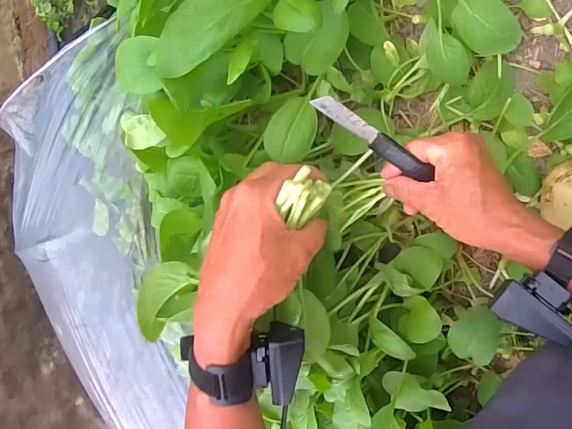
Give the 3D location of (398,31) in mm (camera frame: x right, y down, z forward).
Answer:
(115, -204, 453)

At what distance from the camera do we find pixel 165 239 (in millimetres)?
443

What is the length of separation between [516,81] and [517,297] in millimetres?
215

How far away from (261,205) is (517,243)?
0.649 ft

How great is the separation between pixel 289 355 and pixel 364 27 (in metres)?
0.331

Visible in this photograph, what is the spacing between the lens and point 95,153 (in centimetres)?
107.2

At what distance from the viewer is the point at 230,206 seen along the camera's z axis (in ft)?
1.129

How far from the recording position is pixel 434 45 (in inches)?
14.75

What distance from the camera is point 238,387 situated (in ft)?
1.060

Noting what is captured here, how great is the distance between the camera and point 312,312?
0.391 meters

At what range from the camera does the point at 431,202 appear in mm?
355

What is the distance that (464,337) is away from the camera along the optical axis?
0.440 metres

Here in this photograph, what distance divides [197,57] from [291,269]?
187 mm

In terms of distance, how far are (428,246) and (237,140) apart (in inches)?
12.52

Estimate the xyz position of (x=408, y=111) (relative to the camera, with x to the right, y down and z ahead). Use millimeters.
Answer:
(136, -117, 479)

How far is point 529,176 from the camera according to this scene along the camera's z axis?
0.390 meters

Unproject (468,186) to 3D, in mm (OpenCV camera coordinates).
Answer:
(141, -22, 326)
